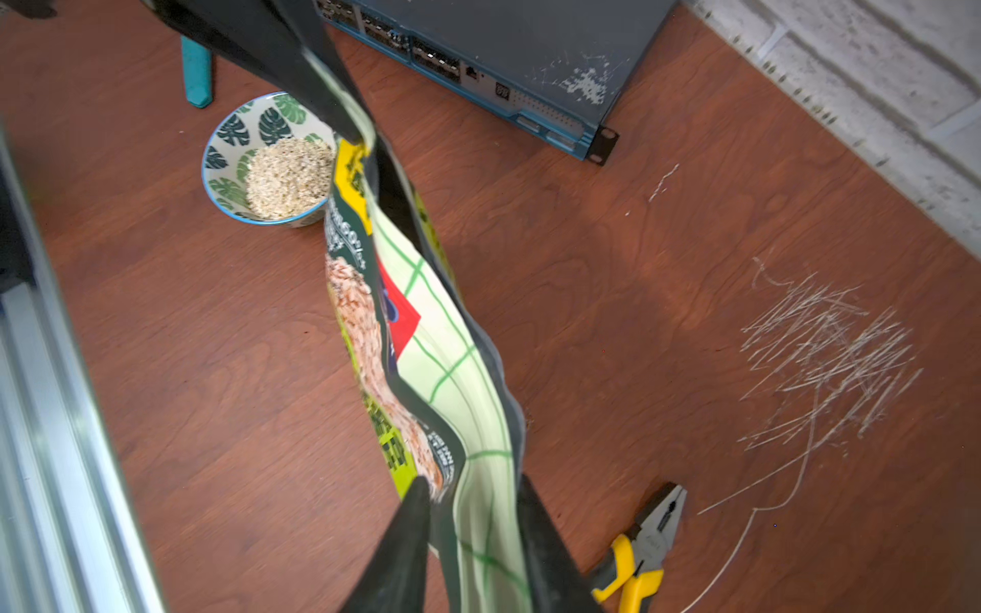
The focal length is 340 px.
Figure out whether the oats seen at 290,173 lies left or right of the hand.

left

The breakfast bowl seen at 233,133 - up or down from the gripper axis in the wrist image?

up

How much does the wrist need to advance for the fingertips to be even with the oats seen at 290,173, in mm?

264

What's the depth of the breakfast bowl seen at 233,133 in this frame, in mm?

307

